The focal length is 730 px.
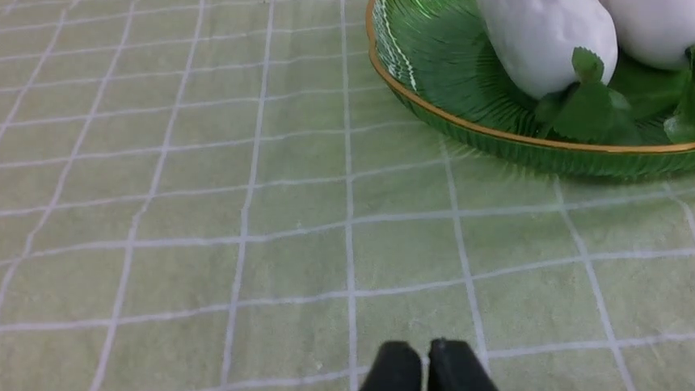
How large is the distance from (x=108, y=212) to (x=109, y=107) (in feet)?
0.33

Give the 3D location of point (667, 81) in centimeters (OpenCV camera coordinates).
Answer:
(16.9, -6.0, 37.6)

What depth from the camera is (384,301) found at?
0.29 meters

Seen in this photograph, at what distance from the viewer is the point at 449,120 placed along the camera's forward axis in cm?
32.2

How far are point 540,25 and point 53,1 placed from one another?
0.38 m

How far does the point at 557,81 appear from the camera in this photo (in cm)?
34.6

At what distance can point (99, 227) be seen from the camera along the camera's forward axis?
1.141ft

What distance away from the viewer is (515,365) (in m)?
0.26

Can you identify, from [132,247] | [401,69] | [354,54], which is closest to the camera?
[132,247]

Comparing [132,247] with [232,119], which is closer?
[132,247]

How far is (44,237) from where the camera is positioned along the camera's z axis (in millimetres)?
348

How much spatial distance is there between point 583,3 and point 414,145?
4.26 inches

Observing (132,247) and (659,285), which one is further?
(132,247)

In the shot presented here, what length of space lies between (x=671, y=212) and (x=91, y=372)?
0.794 ft

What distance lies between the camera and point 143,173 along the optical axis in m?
0.38

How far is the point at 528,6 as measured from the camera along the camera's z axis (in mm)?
362

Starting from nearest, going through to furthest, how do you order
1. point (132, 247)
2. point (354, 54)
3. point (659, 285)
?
point (659, 285) → point (132, 247) → point (354, 54)

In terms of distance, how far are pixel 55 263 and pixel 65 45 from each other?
223 millimetres

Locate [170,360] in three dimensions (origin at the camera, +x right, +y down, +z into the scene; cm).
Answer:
(-6.6, 6.2, 28.1)

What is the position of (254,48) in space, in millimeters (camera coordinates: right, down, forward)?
(-58, -93, 470)

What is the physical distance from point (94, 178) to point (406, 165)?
158 millimetres

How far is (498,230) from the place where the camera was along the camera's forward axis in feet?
1.01

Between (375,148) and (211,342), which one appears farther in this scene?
(375,148)
